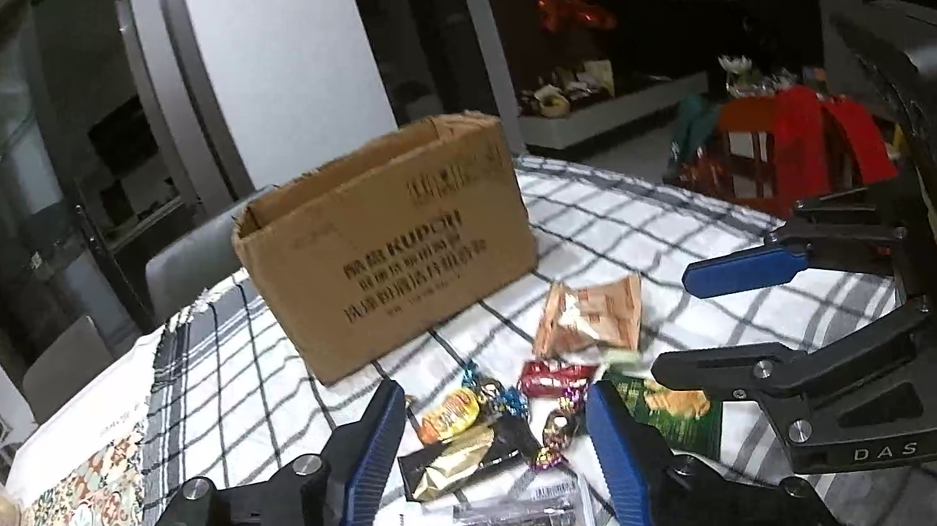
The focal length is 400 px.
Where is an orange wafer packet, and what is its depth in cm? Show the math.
Pixel: (591, 316)
Opposite edges: (540, 320), (642, 312)
Size in the image = √((642 − 540)² + (320 − 312)²) = 102 px
True size ≈ 7.6 cm
Depth = focal length × true size / size in the image = 400 × 7.6 / 102 = 29.8 cm
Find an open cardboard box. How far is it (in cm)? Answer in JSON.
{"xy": [389, 241], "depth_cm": 30.3}
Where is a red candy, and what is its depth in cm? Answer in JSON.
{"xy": [555, 375], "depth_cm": 25.8}
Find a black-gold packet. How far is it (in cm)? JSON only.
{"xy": [460, 459], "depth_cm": 23.0}
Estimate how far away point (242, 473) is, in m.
0.264
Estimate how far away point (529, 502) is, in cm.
19.4
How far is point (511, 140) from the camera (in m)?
2.877
